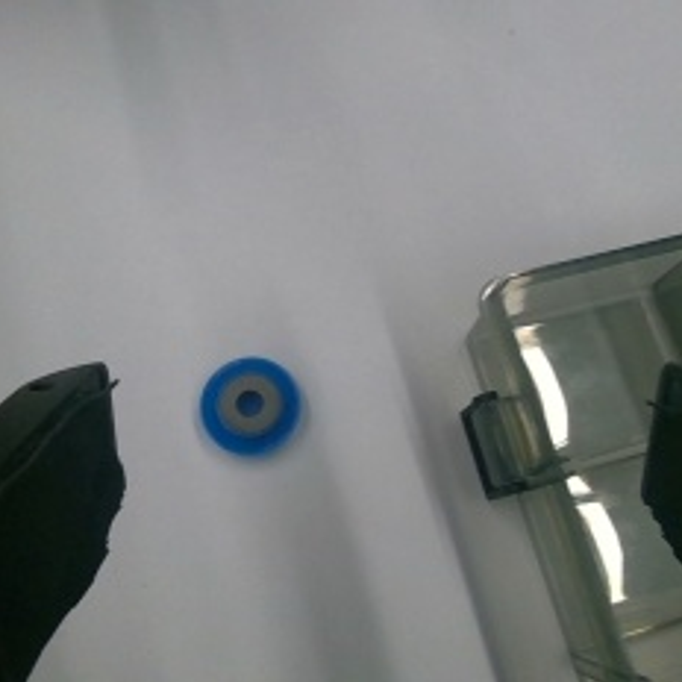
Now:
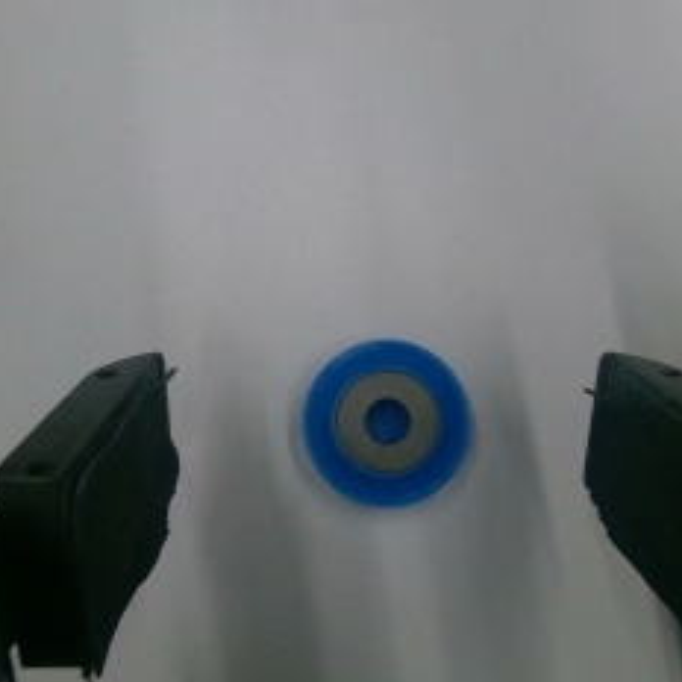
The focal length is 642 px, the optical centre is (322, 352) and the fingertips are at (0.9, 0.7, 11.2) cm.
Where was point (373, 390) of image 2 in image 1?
[240, 386]
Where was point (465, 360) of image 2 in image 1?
[298, 366]
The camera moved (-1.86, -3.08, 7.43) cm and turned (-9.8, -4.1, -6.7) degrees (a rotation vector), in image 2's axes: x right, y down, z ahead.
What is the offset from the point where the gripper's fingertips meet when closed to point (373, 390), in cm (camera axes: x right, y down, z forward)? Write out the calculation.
In image 1: (240, 386)
Lens distortion: small
With the camera's turn undone = (240, 386) rotated by (9.8, 4.1, 6.7) degrees = (289, 269)
Shift in y = 269 - 390 = -121 px
Pixels from centre = 269 - 352 = -83 px
Depth = (focal length × move down - pixels from centre × move ahead) / shift = (642 × (-3.08) - (-83) × 7.43) / (-121) = (-1977.36 - (-616.69)) / (-121) = -1360.67 / (-121) = 11.2 cm
Right of the camera = (x - centre x) × depth / focal length = (373 - 322) × 11.2 / 642 = 0.9 cm
Down from the camera = (y - centre y) × depth / focal length = (390 - 352) × 11.2 / 642 = 0.7 cm
Offset = (right, down, depth) - fingertips = (0.9, 0.7, 11.2) - (0.9, 0.7, 11.2) = (0.0, 0.0, 0.0) cm
Between the fingers? yes
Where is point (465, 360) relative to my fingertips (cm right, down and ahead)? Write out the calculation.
In image 1: (298, 366)
Lens distortion: small
With the camera's turn undone = (298, 366) rotated by (9.8, 4.1, 6.7) degrees = (349, 255)
Shift in x = 349 - 465 = -116 px
Pixels from centre = 349 - 322 = 27 px
Depth = (focal length × move right - pixels from centre × move ahead) / shift = (642 × (-1.86) - 27 × 7.43) / (-116) = (-1194.12 - 200.61) / (-116) = -1394.73 / (-116) = 12.0 cm
Right of the camera = (x - centre x) × depth / focal length = (465 - 322) × 12.0 / 642 = 2.7 cm
Down from the camera = (y - centre y) × depth / focal length = (360 - 352) × 12.0 / 642 = 0.1 cm
Offset = (right, down, depth) - fingertips = (2.7, 0.1, 12.0) - (0.9, 0.7, 11.2) = (1.8, -0.6, 0.8) cm
Between the fingers? maybe
